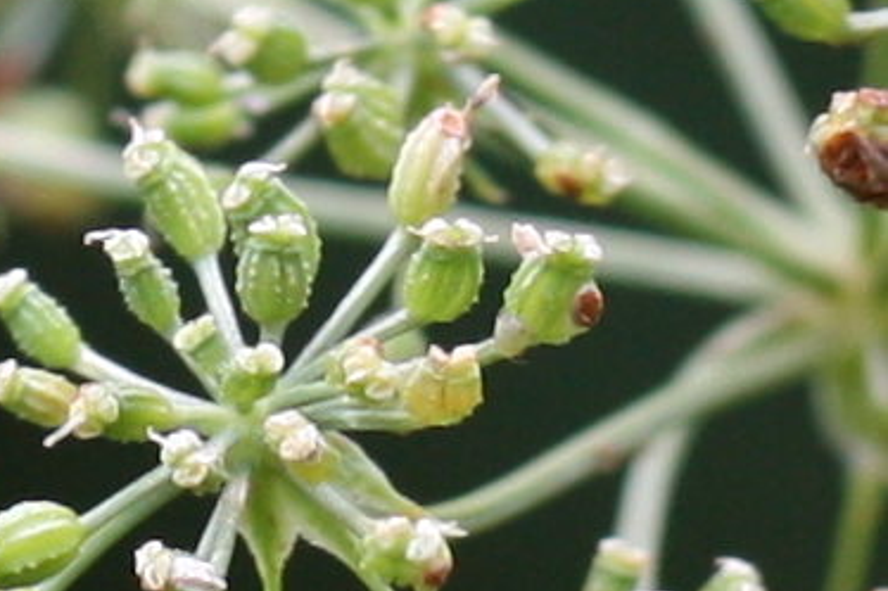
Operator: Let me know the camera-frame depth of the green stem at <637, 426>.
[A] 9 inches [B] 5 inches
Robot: B
